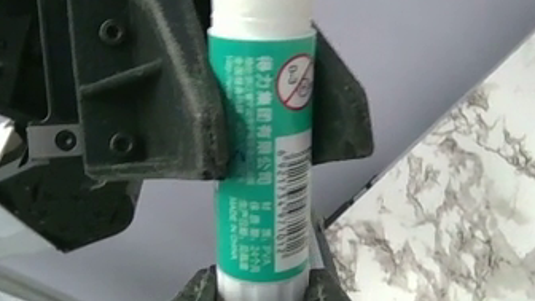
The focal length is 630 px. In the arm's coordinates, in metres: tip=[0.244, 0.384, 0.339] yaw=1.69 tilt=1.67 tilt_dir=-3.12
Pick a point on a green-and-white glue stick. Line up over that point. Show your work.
Green-and-white glue stick: pixel (265, 132)
Spot straight below the gripper: below the image
Gap right in the image ≈ 0.037 m
Gap up in the image ≈ -0.009 m, ignoring height (the point only appears above the landing spot because of the viewpoint)
Image right, in the arm's axes = (cos(yaw), sin(yaw)) = (cos(1.69), sin(1.69)) = (-0.119, 0.993)
Image up, in the arm's axes = (-sin(yaw), cos(yaw)) = (-0.993, -0.119)
Move = gap right × image right + gap up × image up = 0.037 × (-0.119, 0.993) + (-0.009) × (-0.993, -0.119) = (0.005, 0.038) m
Target = tip + move = (0.244, 0.384) + (0.005, 0.038) = (0.249, 0.422) m
Length of the move = √(0.005² + 0.038²) = 0.038 m
Lined up already (within 0.02 m)? 0.038 ≥ 0.02, so no
